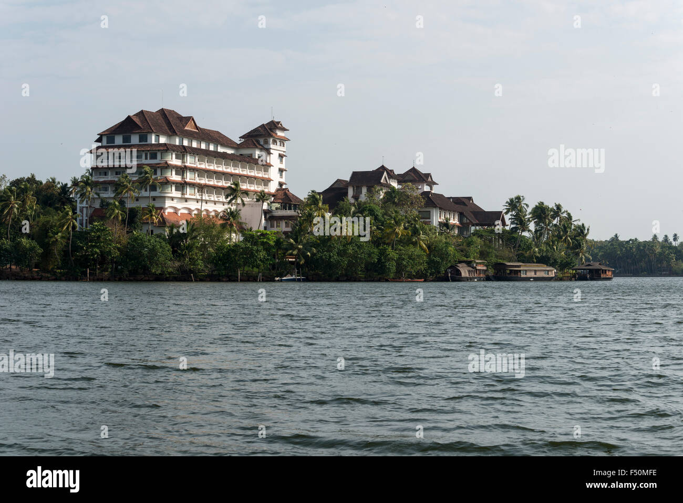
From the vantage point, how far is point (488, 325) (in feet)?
143

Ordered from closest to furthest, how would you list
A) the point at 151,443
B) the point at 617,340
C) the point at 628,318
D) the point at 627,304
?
1. the point at 151,443
2. the point at 617,340
3. the point at 628,318
4. the point at 627,304

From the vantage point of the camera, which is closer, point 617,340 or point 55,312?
point 617,340

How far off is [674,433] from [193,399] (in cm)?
1190

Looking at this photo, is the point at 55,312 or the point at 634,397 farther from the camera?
the point at 55,312

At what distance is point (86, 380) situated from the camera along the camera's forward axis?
21297 millimetres

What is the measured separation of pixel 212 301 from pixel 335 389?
43883 mm

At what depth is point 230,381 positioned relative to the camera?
21.2m

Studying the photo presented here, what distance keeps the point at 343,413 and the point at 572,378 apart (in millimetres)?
9710

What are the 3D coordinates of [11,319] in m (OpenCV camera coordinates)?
(-20.47, 4.23, 42.09)

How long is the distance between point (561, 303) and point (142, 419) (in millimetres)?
62691

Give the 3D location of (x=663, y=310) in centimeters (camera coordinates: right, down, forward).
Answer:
(2935, 542, 6194)

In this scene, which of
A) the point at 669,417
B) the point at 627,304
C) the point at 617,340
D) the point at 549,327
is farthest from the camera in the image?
the point at 627,304

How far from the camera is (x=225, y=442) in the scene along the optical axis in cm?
1416

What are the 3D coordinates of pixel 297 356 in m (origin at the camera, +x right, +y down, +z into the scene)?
(-1.79, 4.23, 27.31)

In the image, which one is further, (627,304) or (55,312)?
(627,304)

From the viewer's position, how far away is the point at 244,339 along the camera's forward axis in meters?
32.9

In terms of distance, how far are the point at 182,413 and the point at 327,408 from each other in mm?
3627

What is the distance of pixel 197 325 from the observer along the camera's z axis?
39938mm

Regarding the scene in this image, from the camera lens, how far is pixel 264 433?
14828mm

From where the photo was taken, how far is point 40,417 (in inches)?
639

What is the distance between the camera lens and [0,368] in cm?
2284

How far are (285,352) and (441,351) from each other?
6.81 metres
